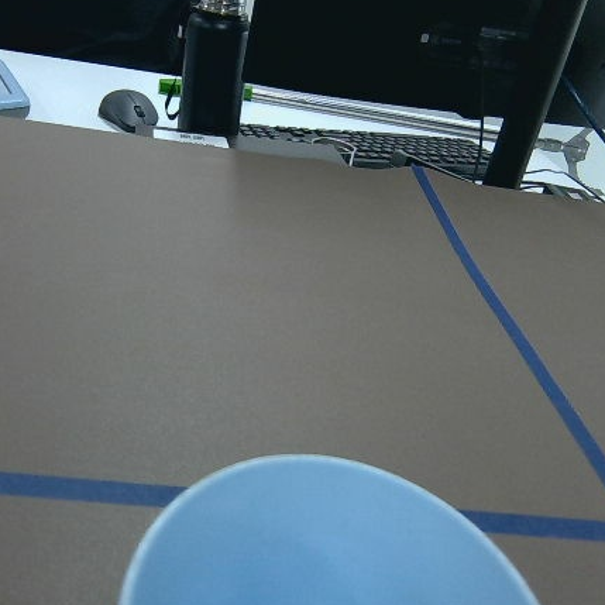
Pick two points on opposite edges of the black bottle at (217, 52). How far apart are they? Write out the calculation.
Real size ≈ 6.0 cm
Edge pixels: (185, 49), (242, 55)
Size in the image = √((242 − 185)² + (55 − 49)²) = 57 px
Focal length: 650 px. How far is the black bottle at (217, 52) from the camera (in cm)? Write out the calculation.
Distance from the camera = focal length × real size ÷ size in the image = 650 × 6.0 ÷ 57 = 68.4 cm
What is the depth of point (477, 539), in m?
0.158
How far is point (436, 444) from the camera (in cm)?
28.2
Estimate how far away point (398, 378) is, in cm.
31.8
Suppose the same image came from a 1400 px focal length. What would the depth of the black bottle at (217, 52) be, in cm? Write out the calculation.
Distance from the camera = focal length × real size ÷ size in the image = 1400 × 6.0 ÷ 57 = 147.4 cm
